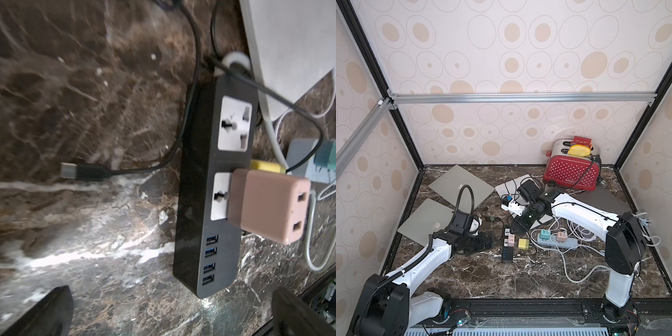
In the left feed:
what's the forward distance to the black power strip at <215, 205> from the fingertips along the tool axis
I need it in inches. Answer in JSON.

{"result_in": 2.6}

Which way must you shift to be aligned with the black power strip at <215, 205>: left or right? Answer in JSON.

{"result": "right"}

